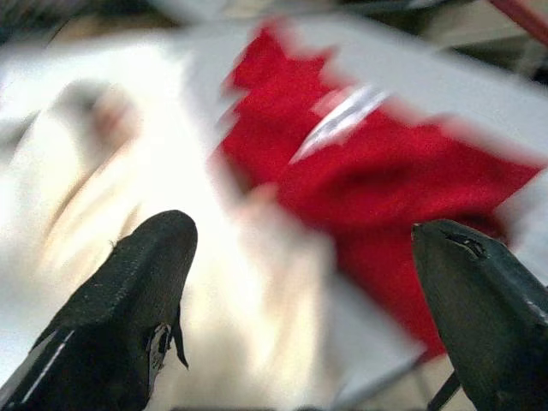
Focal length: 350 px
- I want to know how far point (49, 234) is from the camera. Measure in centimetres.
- 21.7 centimetres
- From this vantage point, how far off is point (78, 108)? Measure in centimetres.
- 30.9 centimetres
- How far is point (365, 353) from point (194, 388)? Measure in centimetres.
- 9.3 centimetres
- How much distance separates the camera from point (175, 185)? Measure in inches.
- 9.8 inches
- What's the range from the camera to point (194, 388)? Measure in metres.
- 0.154 metres
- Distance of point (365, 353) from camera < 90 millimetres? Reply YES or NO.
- NO
